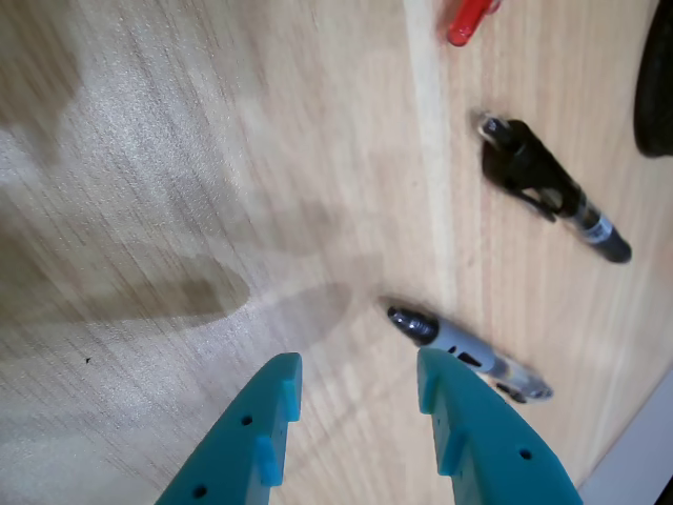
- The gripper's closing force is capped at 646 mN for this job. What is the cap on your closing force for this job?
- 646 mN
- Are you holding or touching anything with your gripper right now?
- No, my gripper is open and nothing is held between its fingers.
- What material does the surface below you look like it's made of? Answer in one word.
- Wood
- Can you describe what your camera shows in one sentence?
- Two teal gripper fingers reach over a light wood-grain surface with a grey and black pen, a black pen-like item with a clip, part of a red object at the top and a dark object at the right edge.
- How far away from the viewer does the red pen seen at [467, 19] sit?
- approximately 4.9 in
